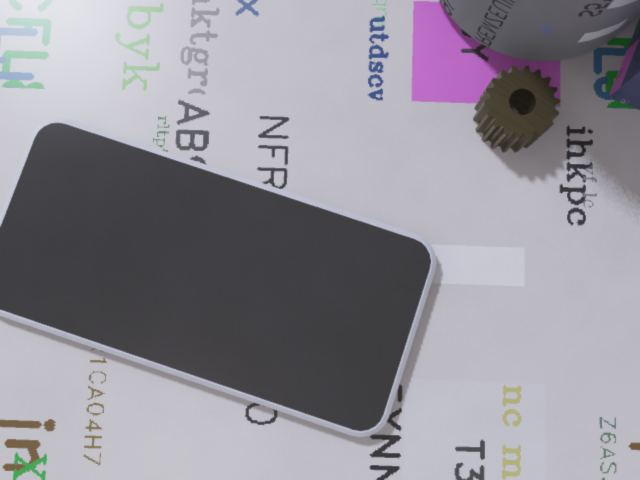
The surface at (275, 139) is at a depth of 0.275m.
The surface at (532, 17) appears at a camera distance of 0.240m.
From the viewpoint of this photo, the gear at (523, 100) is 0.266m away.
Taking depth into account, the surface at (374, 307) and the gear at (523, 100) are 0.085m apart.
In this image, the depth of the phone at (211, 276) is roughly 0.261m.
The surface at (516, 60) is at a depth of 0.278m.
